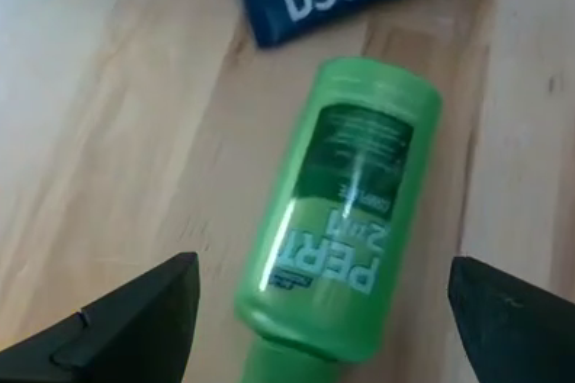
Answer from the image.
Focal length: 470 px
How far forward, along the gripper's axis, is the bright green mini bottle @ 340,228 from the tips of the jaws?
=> 12 mm
